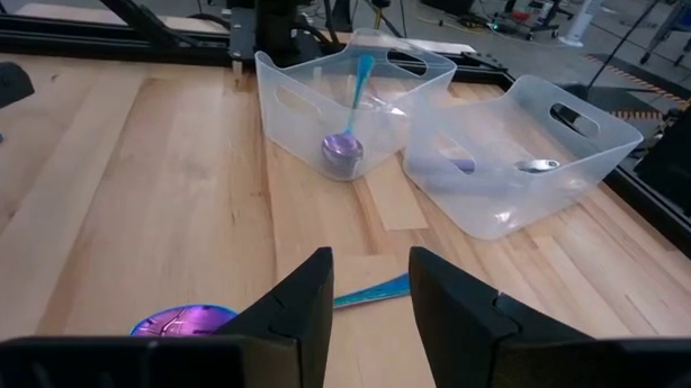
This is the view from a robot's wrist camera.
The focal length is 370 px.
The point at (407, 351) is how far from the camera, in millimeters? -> 239 millimeters
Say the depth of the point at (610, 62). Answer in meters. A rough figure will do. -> 3.59 meters
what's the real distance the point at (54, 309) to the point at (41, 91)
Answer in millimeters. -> 287 millimeters
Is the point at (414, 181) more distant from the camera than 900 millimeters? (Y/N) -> N
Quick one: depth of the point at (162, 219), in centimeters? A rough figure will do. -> 29 centimeters
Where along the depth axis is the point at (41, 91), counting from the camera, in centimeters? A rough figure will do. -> 39 centimeters
